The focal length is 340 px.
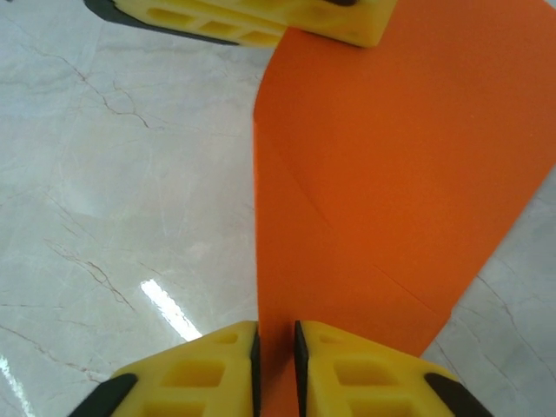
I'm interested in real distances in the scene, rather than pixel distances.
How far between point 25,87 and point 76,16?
0.048 m

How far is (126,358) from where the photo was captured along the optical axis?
0.438 ft

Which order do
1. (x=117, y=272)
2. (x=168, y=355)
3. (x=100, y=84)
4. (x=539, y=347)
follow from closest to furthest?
(x=168, y=355) < (x=539, y=347) < (x=117, y=272) < (x=100, y=84)

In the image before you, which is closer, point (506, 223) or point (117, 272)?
point (506, 223)

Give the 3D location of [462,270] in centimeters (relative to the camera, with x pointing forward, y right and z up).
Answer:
(10.8, 6.0, -1.9)

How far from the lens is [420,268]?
0.106 m

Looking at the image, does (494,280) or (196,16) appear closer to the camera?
(196,16)

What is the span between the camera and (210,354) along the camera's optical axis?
71 millimetres

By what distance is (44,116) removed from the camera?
176mm

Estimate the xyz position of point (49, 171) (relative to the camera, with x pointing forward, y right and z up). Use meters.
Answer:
(0.166, -0.110, 0.019)

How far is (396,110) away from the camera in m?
0.107

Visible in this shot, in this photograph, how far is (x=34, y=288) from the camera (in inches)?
5.98

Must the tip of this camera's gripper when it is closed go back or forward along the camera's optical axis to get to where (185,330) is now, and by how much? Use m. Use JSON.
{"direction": "forward", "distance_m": 0.037}

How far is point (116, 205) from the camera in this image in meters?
0.152

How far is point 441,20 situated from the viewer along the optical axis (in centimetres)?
10.7

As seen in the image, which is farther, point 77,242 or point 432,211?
point 77,242

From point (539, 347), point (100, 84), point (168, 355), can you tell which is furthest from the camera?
point (100, 84)

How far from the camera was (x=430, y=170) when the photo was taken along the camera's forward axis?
108 mm

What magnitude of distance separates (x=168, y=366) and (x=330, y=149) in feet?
0.241

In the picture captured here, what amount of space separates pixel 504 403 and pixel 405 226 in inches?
2.34

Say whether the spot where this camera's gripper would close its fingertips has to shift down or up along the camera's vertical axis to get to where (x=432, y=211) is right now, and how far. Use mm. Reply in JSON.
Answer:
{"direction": "up", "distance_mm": 35}

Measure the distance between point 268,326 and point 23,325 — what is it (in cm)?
12.4

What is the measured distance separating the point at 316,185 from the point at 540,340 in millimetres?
82

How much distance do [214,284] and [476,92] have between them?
0.112m

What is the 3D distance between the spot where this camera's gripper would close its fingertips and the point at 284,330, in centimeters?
0.3

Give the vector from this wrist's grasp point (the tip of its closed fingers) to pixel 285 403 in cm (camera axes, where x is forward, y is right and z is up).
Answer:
(0.3, 0.2, -2.0)

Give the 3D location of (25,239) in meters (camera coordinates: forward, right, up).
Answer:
(0.160, -0.117, -0.014)
